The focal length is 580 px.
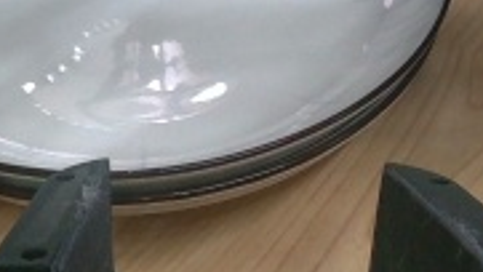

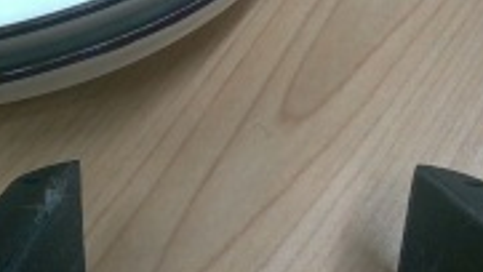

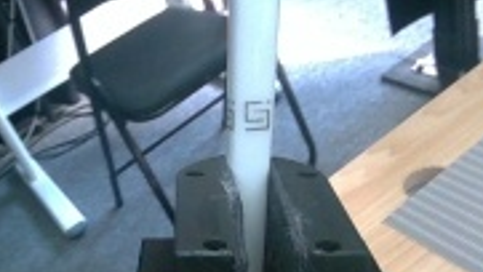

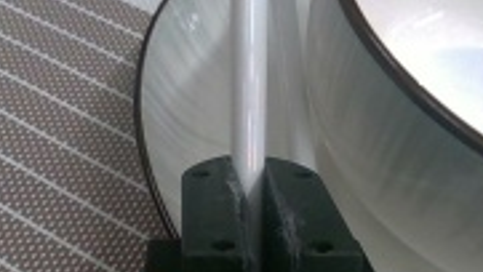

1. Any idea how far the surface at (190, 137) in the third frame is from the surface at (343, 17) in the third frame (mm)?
around 742 millimeters
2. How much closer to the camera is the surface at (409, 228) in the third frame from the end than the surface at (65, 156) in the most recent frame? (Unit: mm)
68 millimeters
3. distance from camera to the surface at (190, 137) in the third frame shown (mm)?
around 1797 millimeters
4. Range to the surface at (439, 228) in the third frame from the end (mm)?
around 86 millimeters
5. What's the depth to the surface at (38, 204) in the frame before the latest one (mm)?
around 1745 millimeters
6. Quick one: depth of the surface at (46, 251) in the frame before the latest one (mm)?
around 1552 millimeters
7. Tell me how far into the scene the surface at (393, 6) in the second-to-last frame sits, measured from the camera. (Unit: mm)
around 1605 millimeters
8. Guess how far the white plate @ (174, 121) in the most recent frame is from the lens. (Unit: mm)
around 147 millimeters
